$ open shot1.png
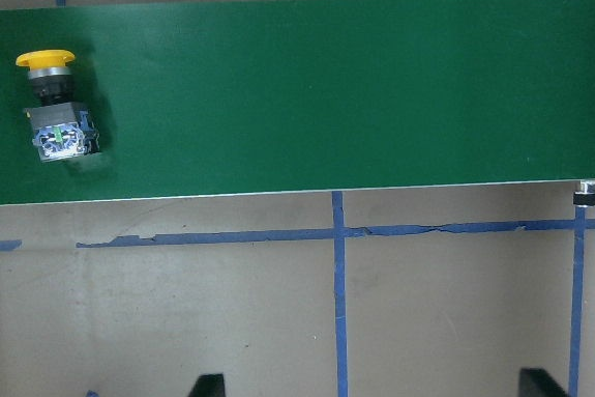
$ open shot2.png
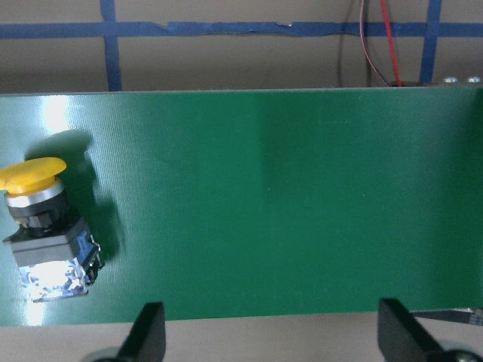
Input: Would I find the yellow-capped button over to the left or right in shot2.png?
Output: Left.
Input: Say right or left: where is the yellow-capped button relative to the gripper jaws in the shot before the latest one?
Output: Left.
